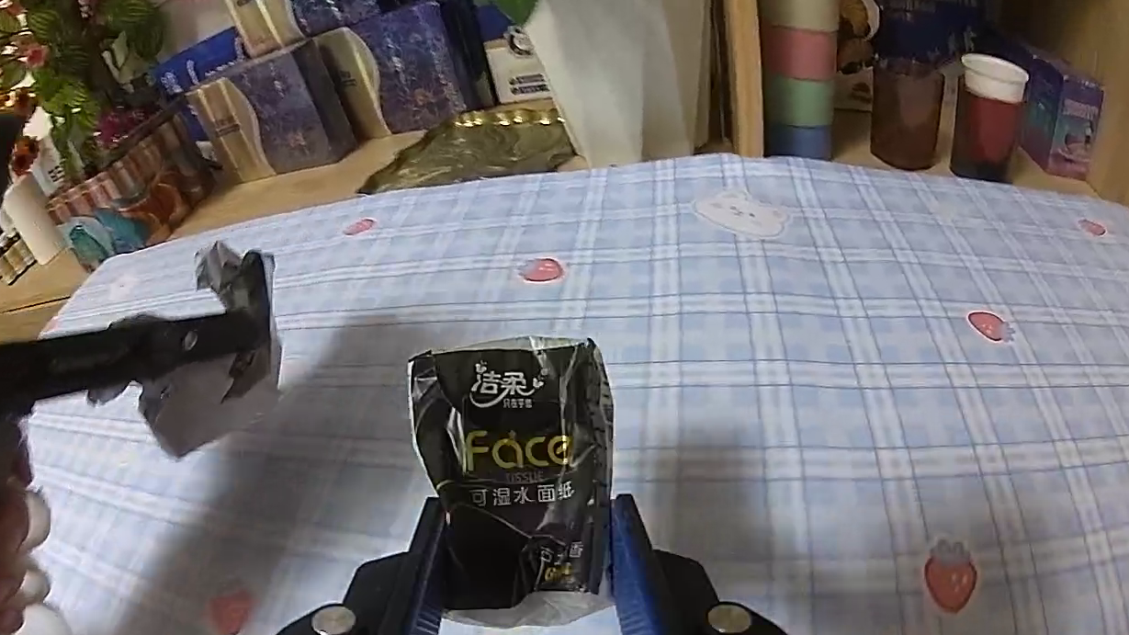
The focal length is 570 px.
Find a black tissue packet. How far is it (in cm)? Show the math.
Position in the image: (515, 486)
Edges: (431, 482), (611, 479)
Apparent size = sqrt((611 - 431)^2 + (482 - 479)^2) = 180 px
True size ≈ 3.8 cm
Distance from the camera = focal length * true size / apparent size = 570 * 3.8 / 180 = 12.0 cm
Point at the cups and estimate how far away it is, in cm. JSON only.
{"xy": [800, 27], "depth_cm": 33.3}
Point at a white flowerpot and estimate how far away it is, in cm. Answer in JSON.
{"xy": [621, 54], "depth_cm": 37.4}
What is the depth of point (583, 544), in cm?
11.4
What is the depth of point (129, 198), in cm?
59.4
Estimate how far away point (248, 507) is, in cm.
25.3
